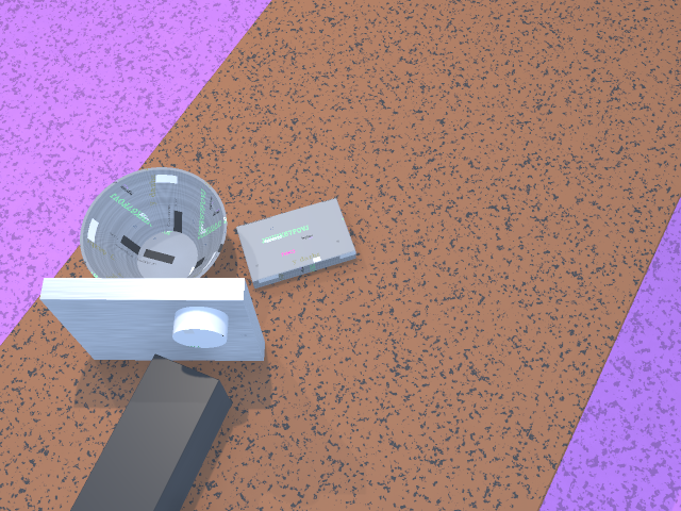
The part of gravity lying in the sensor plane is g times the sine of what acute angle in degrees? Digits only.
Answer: 26
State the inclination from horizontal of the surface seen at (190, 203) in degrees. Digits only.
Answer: 59
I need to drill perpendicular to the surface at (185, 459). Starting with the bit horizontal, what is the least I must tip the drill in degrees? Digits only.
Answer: 1
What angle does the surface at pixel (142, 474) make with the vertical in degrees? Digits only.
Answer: 90
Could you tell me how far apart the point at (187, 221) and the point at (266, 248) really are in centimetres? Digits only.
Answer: 10
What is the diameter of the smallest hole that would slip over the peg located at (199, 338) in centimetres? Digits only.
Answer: 5
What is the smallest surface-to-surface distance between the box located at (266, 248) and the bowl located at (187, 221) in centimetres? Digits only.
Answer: 3
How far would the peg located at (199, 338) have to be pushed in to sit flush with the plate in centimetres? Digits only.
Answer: 2
